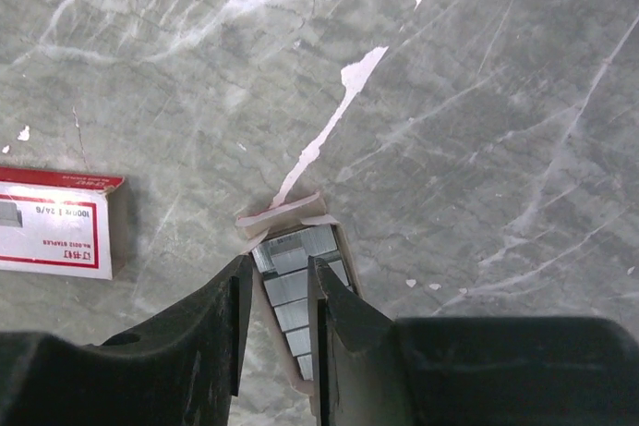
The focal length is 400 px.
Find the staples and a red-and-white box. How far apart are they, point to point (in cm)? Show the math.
Staples: pixel (295, 288), depth ≈ 17.2 cm
Red-and-white box: pixel (25, 222), depth ≈ 15.4 cm
Difference across the image ≈ 10.9 cm
Depth difference = 17.2 - 15.4 = 1.8 cm
Total distance = √(difference across the image² + depth difference²) = √(10.9² + 1.8²) = 11.0 cm
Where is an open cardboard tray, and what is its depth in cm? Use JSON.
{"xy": [283, 214], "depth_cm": 16.6}
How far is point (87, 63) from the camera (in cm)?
15.5
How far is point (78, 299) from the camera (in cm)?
18.0
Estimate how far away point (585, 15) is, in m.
0.151
